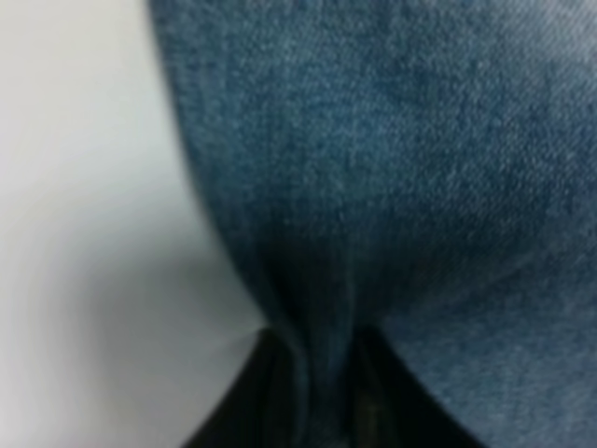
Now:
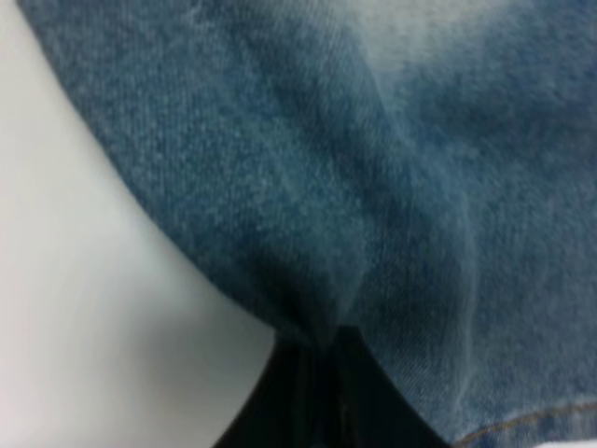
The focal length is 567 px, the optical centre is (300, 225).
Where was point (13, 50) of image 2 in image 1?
out of view
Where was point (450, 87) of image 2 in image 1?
out of view
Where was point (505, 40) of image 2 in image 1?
out of view
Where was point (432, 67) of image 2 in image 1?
out of view
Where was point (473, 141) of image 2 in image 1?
out of view
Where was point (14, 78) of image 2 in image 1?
out of view
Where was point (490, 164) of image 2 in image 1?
out of view
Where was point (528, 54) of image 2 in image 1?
out of view
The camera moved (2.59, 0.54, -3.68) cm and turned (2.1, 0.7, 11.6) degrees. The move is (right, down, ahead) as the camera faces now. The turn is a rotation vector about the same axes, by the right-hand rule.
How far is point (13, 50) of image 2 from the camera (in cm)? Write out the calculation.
Same point in image 1: out of view, so can't triangulate
Estimated depth ≈ 11.8 cm
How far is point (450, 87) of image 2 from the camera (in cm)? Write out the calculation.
Same point in image 1: out of view, so can't triangulate
Estimated depth ≈ 13.3 cm
